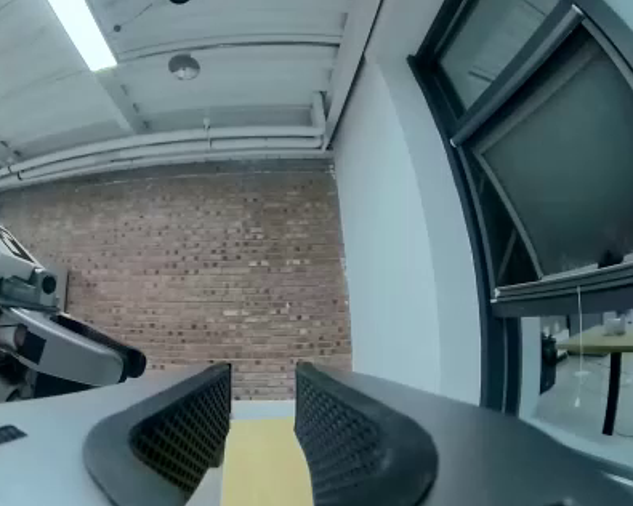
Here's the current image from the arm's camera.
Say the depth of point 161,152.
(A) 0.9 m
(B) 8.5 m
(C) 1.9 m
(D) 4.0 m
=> C
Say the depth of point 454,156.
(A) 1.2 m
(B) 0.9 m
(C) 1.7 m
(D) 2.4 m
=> A
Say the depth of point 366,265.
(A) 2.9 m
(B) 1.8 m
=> B
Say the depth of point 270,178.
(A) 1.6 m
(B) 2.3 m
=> B
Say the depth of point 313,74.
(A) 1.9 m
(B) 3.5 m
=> A
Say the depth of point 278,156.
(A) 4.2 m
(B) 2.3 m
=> B
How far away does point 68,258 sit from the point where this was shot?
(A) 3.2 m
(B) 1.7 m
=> B
